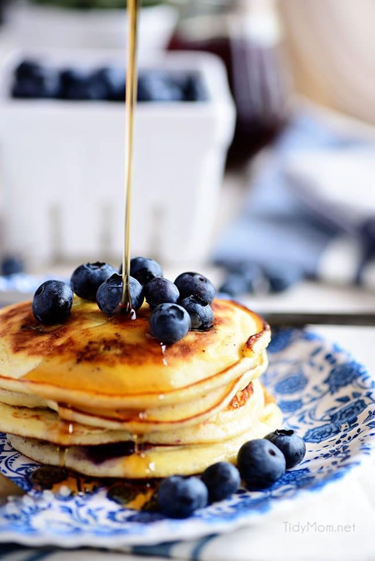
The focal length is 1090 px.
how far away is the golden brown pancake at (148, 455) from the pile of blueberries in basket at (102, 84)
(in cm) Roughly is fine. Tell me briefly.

Close to 32 centimeters.

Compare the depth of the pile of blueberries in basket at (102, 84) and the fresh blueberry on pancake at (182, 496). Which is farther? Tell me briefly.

The pile of blueberries in basket, I'd say.

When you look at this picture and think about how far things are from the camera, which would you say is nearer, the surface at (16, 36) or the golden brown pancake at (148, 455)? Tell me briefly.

The golden brown pancake at (148, 455) is in front.

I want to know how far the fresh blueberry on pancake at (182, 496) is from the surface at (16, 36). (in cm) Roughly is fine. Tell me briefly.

About 55 centimeters, straight-line.

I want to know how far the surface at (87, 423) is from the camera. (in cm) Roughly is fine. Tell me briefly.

Close to 35 centimeters.

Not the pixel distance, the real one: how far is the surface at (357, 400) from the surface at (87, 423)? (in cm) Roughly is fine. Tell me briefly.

Roughly 11 centimeters in a straight line.

